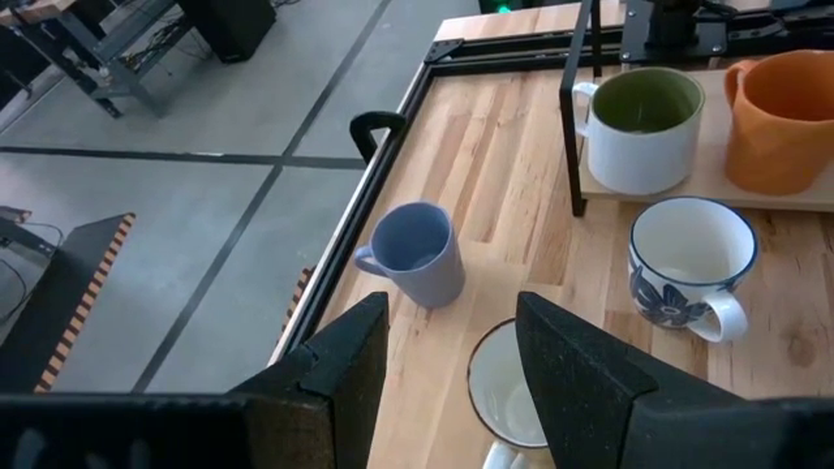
Judging by the camera image, is 'the gripper is not to the right of the orange mug located at (x=779, y=147)' false or true? Return JSON. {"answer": "true"}
Split the photo with one vertical cut so the white mug located at (x=693, y=246) and the blue-grey mug located at (x=412, y=252) land in different parts: is the blue-grey mug located at (x=412, y=252) in the right or left part? Return JSON. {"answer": "left"}
If the orange mug located at (x=779, y=147) is towed to the left on screen, is it being pulled toward the blue-grey mug located at (x=412, y=252)? Return JSON. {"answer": "yes"}
